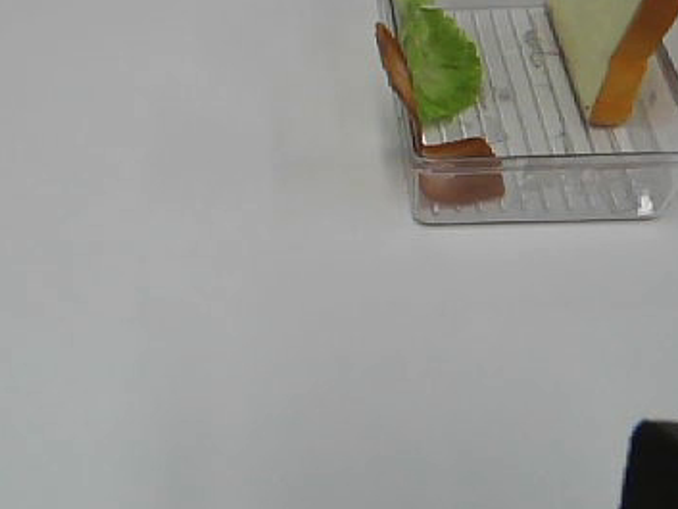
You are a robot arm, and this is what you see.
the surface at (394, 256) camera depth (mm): 466
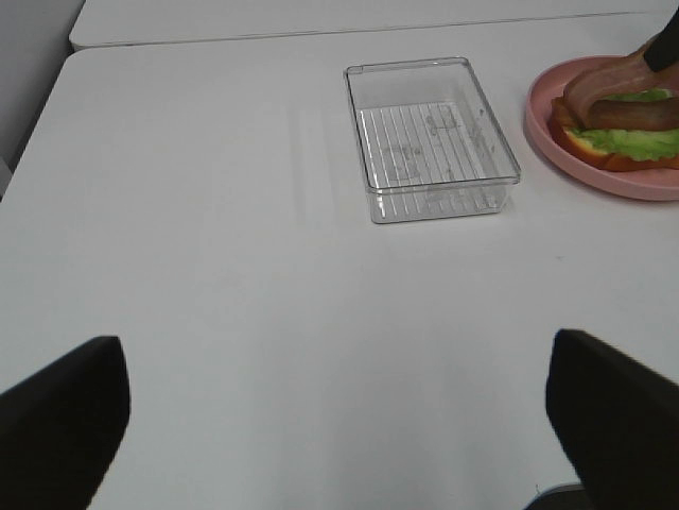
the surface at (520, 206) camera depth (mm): 490
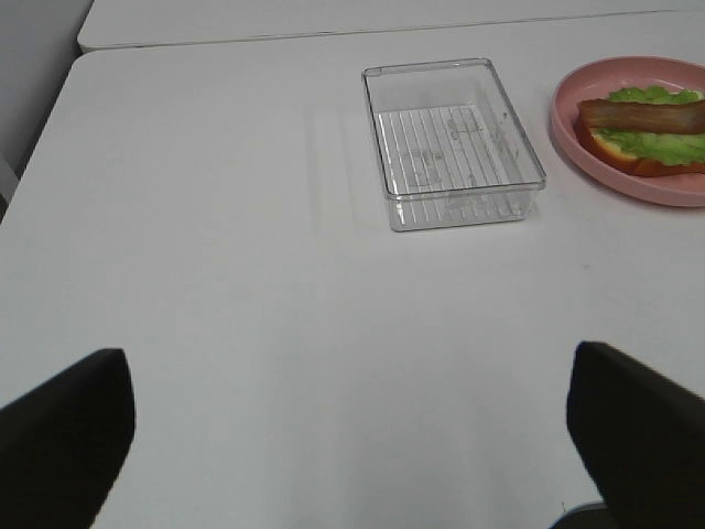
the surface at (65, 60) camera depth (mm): 679
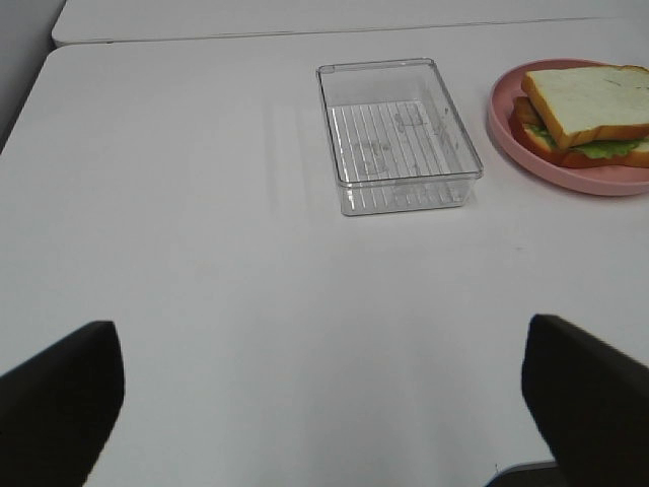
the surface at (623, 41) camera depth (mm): 688
